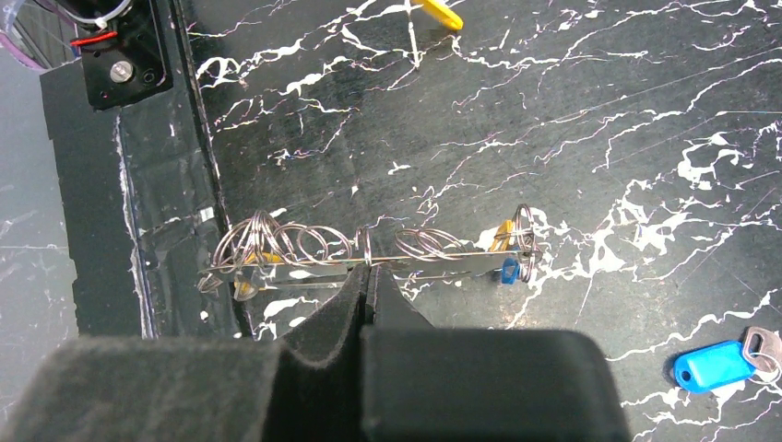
Query: what is distance of the yellow key at (455, 22) to the camera
Answer in inches.
Result: about 11.5 inches
Query: Can u tell how long the blue key at (712, 367) is
Answer in inches.
Result: about 1.6 inches
Query: how far away is the blue key at (712, 367) from the camera in this shot
Answer in inches.
Result: about 9.2 inches
